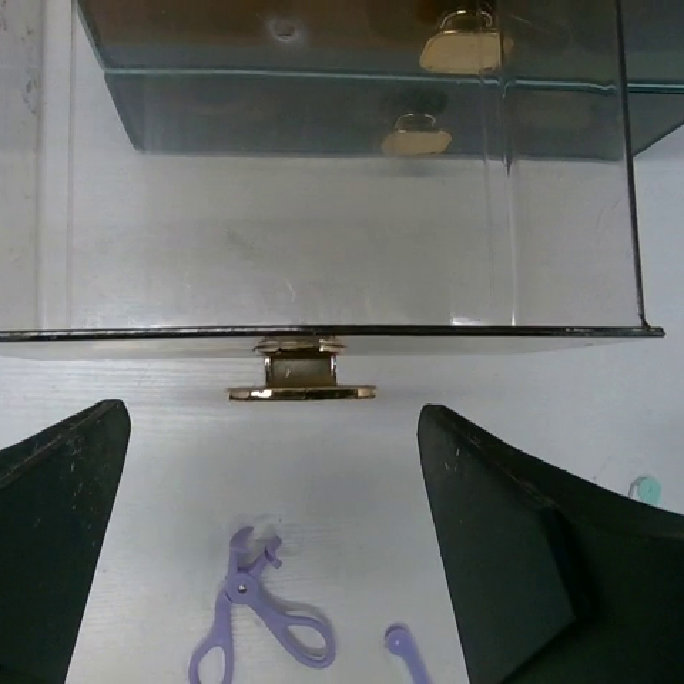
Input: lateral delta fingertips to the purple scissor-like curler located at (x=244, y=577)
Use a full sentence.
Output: The left/right displacement of the purple scissor-like curler located at (x=244, y=577) relative to the tool tip is 2.3 centimetres to the left.
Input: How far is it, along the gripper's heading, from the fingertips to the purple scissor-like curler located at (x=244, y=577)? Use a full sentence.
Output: Moving straight along its axis, the tool tip reaches the level of the purple scissor-like curler located at (x=244, y=577) after 2.2 centimetres.
